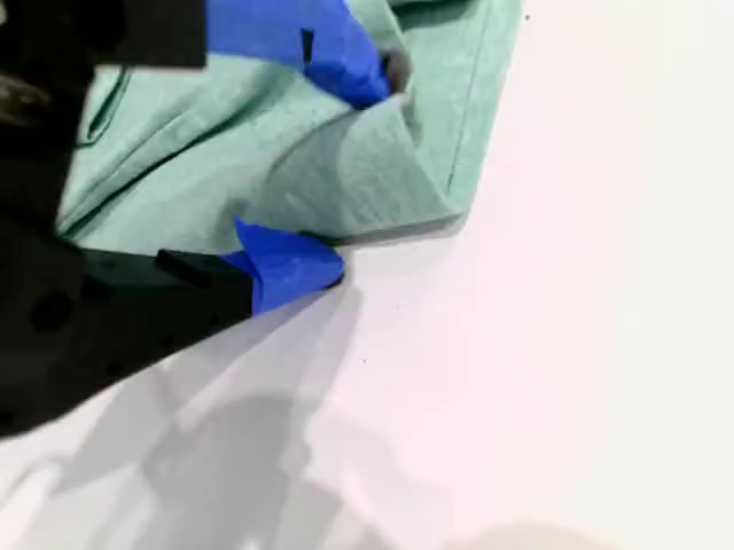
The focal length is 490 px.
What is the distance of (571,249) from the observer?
147mm

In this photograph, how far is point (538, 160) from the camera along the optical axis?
164 mm

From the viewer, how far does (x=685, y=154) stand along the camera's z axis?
0.147 meters
